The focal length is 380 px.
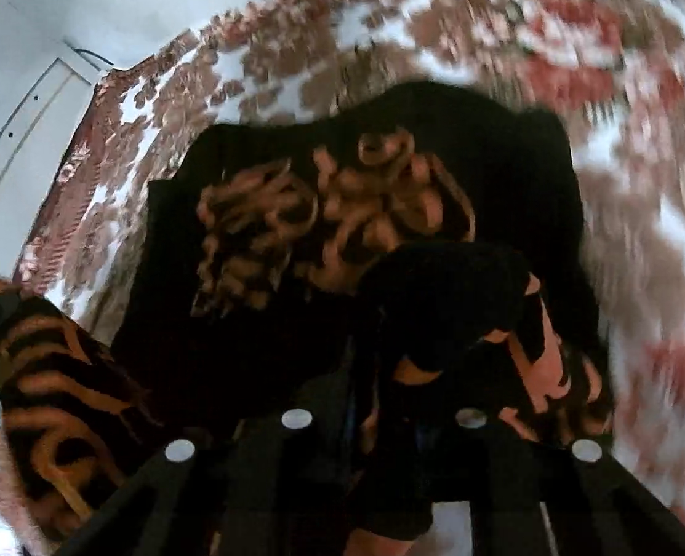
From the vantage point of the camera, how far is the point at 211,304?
39.2cm

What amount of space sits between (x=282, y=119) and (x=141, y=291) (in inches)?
12.97

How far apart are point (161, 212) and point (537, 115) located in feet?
1.659

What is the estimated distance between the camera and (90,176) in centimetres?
73.5

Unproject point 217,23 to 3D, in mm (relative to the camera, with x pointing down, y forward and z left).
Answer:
(-620, 745, 332)

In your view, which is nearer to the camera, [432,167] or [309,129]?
[432,167]

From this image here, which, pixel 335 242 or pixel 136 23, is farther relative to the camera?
pixel 136 23

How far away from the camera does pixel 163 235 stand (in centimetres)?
47.2

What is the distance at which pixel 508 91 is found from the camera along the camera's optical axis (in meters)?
0.414

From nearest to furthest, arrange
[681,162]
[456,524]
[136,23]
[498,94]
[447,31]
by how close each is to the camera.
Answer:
[456,524], [681,162], [498,94], [447,31], [136,23]

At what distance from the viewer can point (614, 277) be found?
0.925 feet

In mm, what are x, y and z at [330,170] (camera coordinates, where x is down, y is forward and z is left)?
(-110, 376, 13)

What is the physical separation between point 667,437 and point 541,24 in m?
0.587

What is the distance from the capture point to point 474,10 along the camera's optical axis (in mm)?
481

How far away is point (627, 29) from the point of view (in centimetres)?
36.6

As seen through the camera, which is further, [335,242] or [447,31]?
[447,31]

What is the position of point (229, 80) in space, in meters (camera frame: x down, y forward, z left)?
(-0.384, 0.653, 0.235)

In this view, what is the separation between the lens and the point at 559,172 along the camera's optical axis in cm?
32.6

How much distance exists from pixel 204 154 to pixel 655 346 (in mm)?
576

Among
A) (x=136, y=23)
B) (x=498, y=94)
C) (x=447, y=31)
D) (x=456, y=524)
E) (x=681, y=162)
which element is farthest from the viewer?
(x=136, y=23)

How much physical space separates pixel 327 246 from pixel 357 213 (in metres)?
0.042

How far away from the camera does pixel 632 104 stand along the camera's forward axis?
0.336m

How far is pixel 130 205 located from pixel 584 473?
72.0cm
